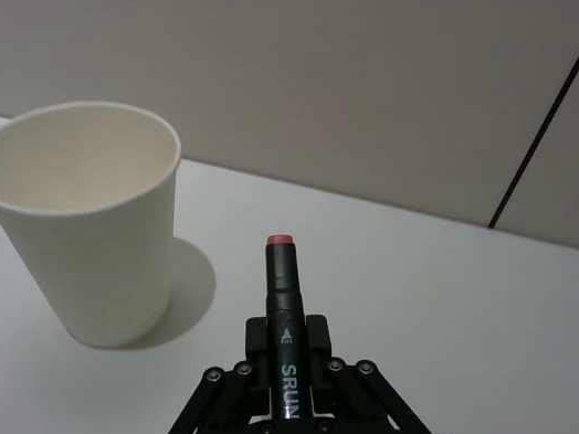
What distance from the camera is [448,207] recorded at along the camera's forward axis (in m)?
0.346

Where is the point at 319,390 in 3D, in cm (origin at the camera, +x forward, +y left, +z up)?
(14.6, -1.0, -5.8)

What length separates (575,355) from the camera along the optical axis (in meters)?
0.275

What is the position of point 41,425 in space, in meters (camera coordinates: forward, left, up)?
(0.210, 0.121, -0.102)

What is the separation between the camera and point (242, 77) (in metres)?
0.318

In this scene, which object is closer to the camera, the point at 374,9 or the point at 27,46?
the point at 374,9

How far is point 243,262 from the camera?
0.300 meters

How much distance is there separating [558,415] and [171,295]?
0.232 m

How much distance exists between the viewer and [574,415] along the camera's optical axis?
0.247 metres

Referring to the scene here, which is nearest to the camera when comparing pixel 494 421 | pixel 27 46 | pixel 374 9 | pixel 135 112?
pixel 135 112

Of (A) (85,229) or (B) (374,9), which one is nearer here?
(A) (85,229)

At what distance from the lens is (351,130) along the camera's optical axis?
1.061 ft

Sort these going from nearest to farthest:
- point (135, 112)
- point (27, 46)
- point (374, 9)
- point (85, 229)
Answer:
point (85, 229)
point (135, 112)
point (374, 9)
point (27, 46)

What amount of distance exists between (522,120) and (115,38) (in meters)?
0.297

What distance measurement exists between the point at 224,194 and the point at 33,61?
19.9cm

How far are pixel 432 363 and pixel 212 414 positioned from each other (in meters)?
0.170

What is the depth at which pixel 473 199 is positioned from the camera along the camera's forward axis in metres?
0.335

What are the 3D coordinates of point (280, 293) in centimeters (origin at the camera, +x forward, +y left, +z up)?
(16.6, 0.4, -2.9)

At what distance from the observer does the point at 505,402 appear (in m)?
0.248

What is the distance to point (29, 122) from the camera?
0.665 feet

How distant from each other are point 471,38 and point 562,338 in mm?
197

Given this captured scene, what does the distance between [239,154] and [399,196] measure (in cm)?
13.6

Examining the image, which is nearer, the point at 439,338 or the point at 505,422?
the point at 505,422
